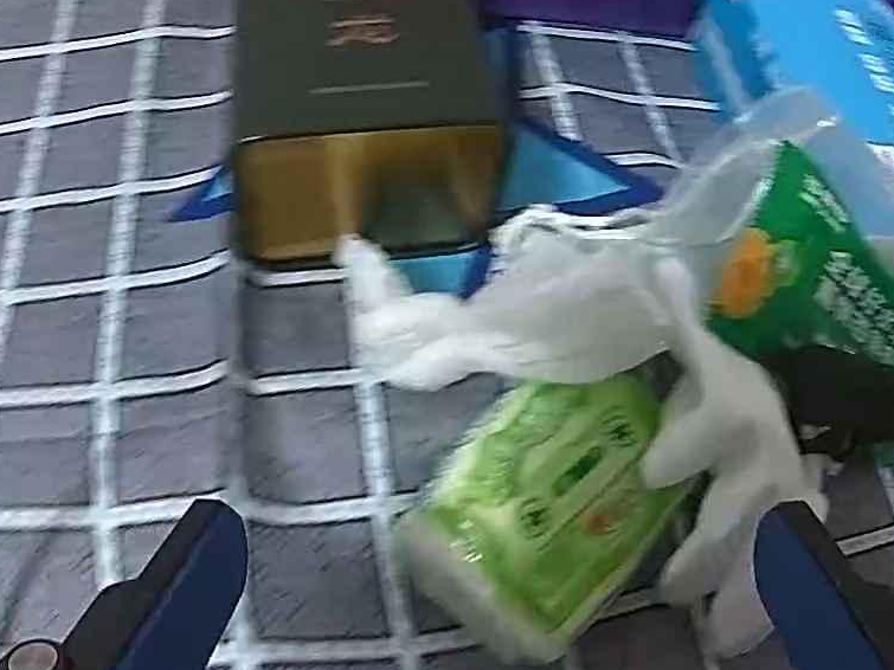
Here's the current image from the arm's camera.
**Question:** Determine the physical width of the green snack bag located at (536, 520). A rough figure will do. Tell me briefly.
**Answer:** 8 centimetres or so.

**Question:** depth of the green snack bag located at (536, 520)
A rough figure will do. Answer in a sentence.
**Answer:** That's 17 centimetres.

